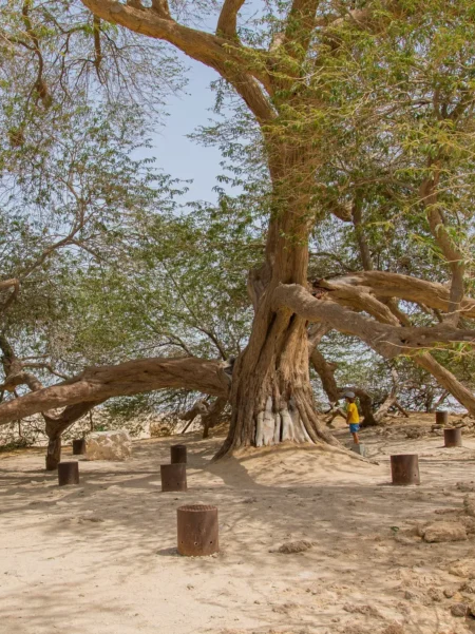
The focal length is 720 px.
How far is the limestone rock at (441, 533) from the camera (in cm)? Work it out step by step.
Opposite edges: (421, 533), (466, 529)
Real span ≈ 32.7 cm
Span in pixels = √((466 - 421)² + (533 - 529)²) = 45 px
Distance = focal length × real span / span in pixels = 720 × 32.7 / 45 = 523.2 cm
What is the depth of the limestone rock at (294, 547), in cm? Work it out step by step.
Opposite edges: (271, 550), (312, 545)
Real span ≈ 29.7 cm
Span in pixels = √((312 - 271)² + (550 - 545)²) = 41 px
Distance = focal length × real span / span in pixels = 720 × 29.7 / 41 = 521.6 cm
